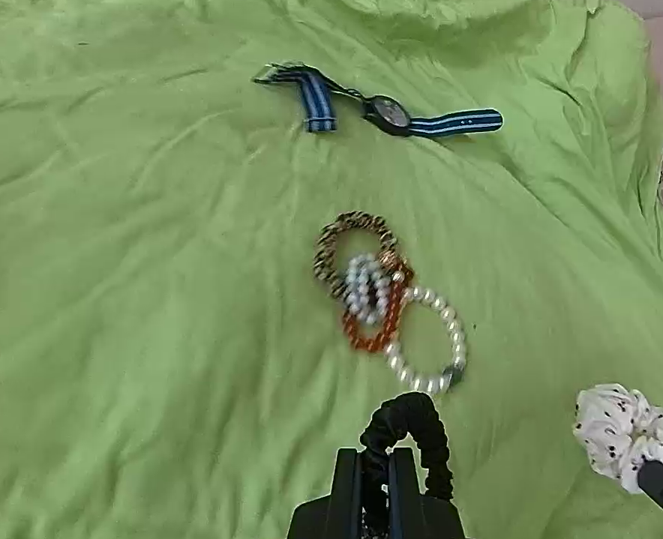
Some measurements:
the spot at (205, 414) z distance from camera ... 0.187 m
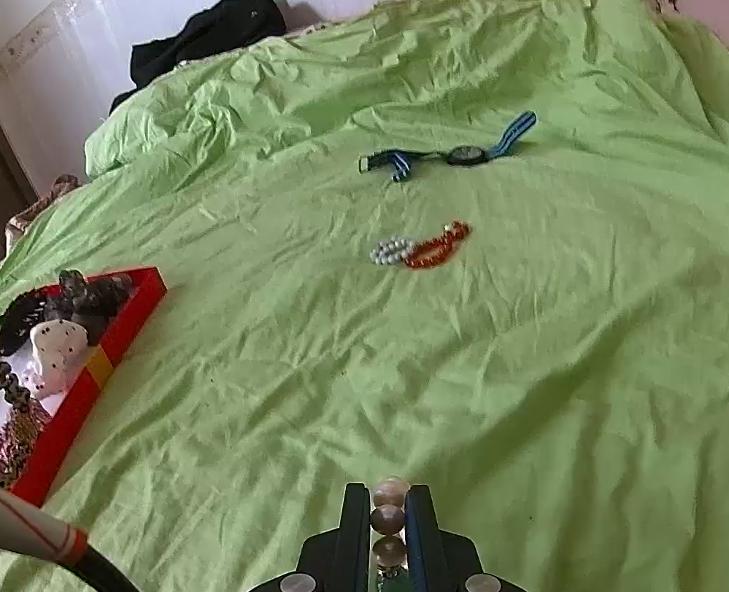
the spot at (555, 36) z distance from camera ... 0.512 m
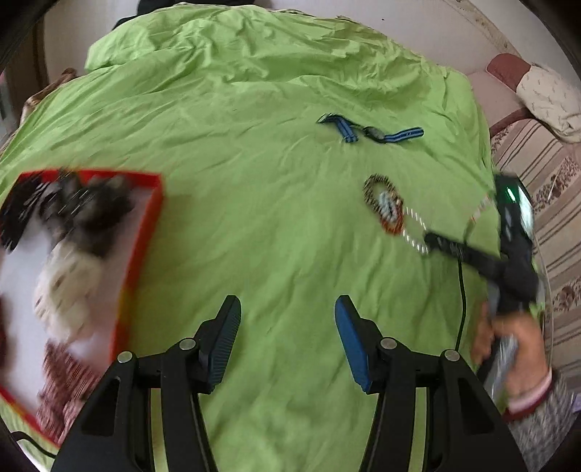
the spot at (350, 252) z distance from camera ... 0.216 m
